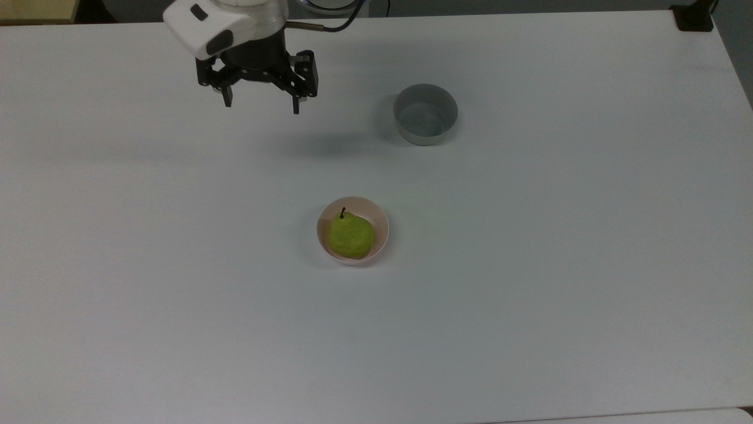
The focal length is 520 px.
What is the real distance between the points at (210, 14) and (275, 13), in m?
0.07
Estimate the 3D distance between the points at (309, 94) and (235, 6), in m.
0.18
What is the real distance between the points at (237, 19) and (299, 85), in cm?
17.1
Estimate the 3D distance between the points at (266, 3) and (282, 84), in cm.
14.7
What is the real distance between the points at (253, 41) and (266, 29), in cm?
2.8
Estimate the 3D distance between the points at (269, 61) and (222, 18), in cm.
9.2
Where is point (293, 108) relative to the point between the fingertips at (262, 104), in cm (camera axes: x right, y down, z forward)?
4.6, 0.8, -1.4
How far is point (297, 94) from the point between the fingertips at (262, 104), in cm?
7.0
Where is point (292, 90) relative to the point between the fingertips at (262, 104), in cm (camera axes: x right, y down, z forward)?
4.9, -0.8, -5.0
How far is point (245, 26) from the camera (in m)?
0.54
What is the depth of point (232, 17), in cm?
52.7
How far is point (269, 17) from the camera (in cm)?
54.9
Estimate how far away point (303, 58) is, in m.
0.65
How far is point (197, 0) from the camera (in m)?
0.54
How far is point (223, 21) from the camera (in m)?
0.53
